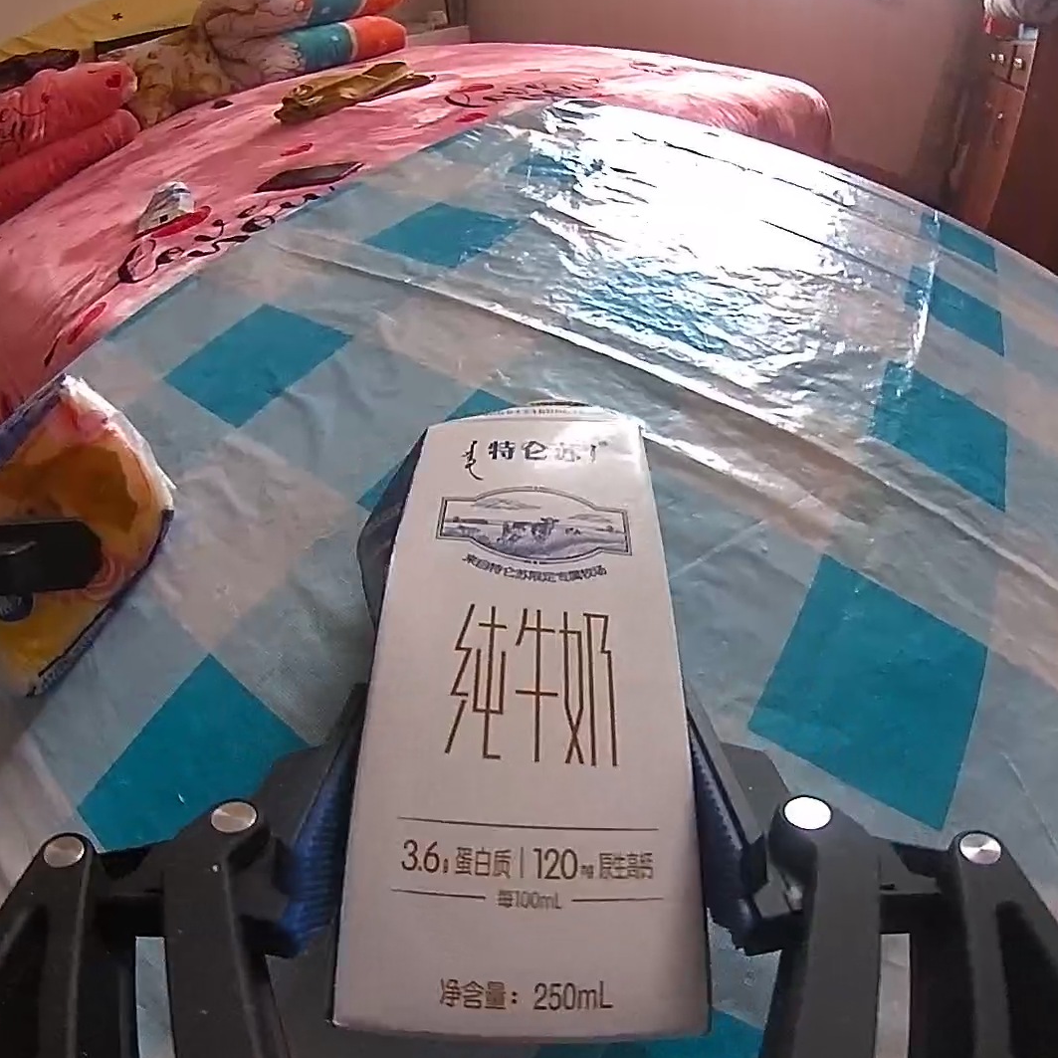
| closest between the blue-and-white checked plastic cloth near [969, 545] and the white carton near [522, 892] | the white carton |
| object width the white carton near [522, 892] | 0.051 m |
